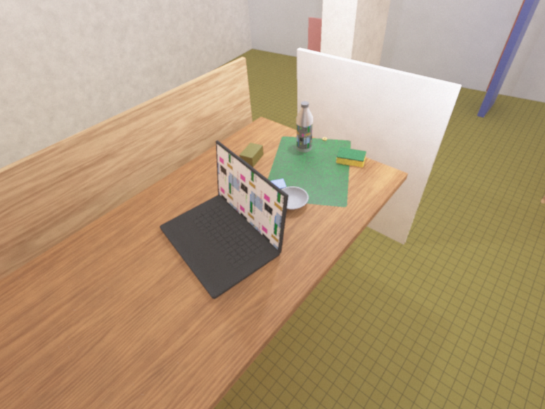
Question: Check if the bowl seen at 295,197 is closer to camera than point 273,207.
A. No
B. Yes
Answer: A. No

Question: Distance between the bottle seen at 304,128 and the block seen at 252,153 please
A. 12.7 inches
B. 8.8 inches
C. 6.1 inches
D. 18.3 inches
Answer: B. 8.8 inches

Question: Could you check which is nearer to the camera, the block seen at 252,153 or the laptop seen at 231,226?
A. the block
B. the laptop
Answer: B. the laptop

Question: Please tell me the depth of the bottle seen at 304,128 as seen from the camera.
A. 28.1 inches
B. 87.2 inches
C. 49.5 inches
D. 15.9 inches
Answer: C. 49.5 inches

Question: From this vantage point, how far off is point 212,198?
A. 162.1 inches
B. 85.4 inches
C. 45.0 inches
D. 307.7 inches
Answer: C. 45.0 inches

Question: Give an estimate of the distance between point 14,13 and the laptop seen at 231,226.
A. 90.4 inches
B. 178.4 inches
C. 352.0 inches
Answer: A. 90.4 inches

Question: How far back from the lens is point 340,46?
A. 114.9 inches
B. 81.1 inches
C. 57.2 inches
Answer: B. 81.1 inches

Question: which one closer to camera, point 251,222 or point 14,13?
A. point 251,222
B. point 14,13
Answer: A. point 251,222

